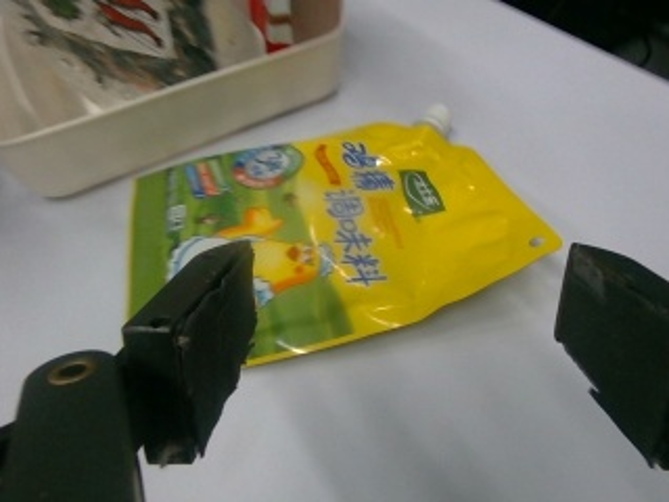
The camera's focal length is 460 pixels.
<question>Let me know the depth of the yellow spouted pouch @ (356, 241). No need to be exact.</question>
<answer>0.23 m</answer>
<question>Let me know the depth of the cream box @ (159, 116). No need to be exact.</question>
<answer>0.26 m</answer>
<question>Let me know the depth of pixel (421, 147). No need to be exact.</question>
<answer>0.27 m</answer>
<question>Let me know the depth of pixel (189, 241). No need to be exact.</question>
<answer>0.23 m</answer>
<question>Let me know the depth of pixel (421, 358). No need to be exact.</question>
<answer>0.20 m</answer>
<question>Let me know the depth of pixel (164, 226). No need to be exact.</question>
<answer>0.24 m</answer>
